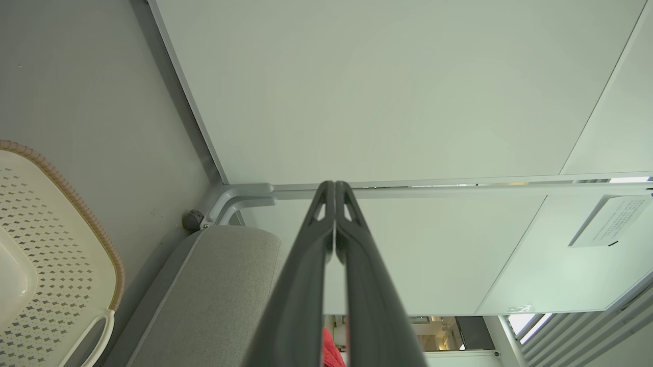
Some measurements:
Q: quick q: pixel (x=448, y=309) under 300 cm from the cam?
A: yes
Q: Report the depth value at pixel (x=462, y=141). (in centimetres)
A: 75.3
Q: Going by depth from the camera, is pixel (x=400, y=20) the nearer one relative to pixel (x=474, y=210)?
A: yes
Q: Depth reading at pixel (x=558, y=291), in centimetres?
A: 127.1
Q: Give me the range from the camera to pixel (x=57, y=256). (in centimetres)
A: 37.4
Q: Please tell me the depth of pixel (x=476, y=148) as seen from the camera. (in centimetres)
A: 76.5
